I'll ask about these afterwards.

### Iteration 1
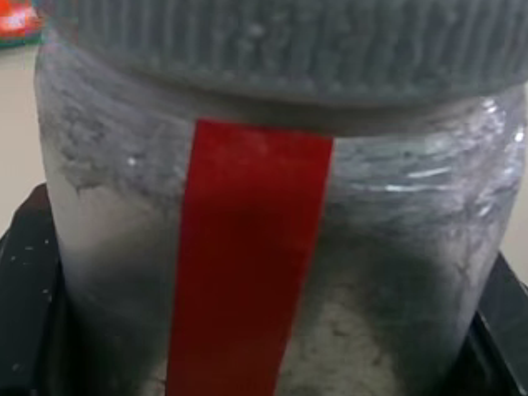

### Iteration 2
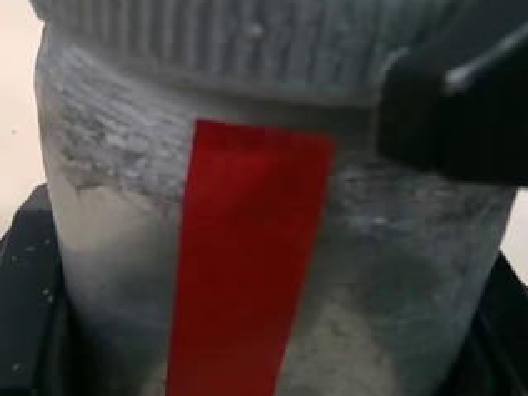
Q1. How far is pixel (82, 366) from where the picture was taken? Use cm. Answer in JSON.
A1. {"result_cm": 6.8}


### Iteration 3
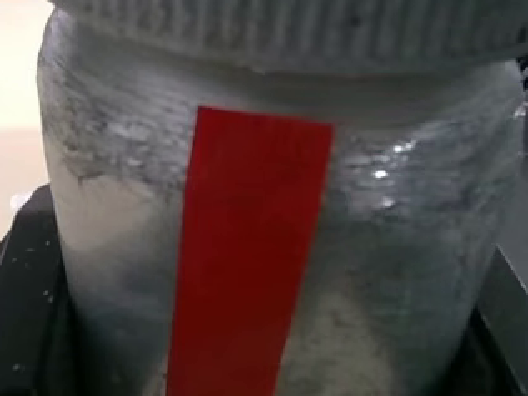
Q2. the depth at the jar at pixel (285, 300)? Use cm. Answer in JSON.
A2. {"result_cm": 5.8}

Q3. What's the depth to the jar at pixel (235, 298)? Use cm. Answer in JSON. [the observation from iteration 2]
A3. {"result_cm": 5.6}


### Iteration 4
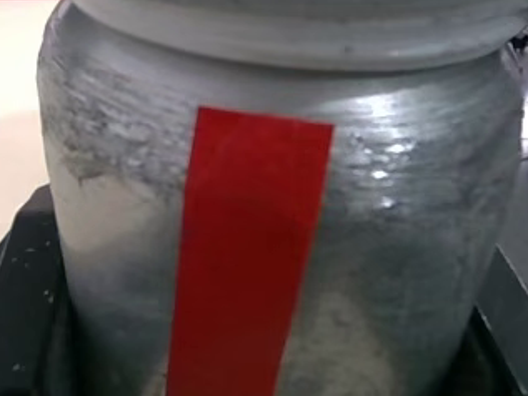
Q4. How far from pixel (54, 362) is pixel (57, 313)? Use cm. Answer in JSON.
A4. {"result_cm": 0.5}

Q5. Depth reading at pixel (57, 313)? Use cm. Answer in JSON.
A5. {"result_cm": 6.3}

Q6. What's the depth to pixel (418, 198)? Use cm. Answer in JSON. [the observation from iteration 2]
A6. {"result_cm": 5.5}

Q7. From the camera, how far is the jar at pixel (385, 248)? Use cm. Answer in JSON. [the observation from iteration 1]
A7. {"result_cm": 5.6}

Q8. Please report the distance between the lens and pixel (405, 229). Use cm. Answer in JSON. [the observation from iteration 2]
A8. {"result_cm": 5.6}

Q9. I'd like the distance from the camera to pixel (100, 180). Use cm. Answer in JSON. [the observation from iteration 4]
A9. {"result_cm": 5.7}

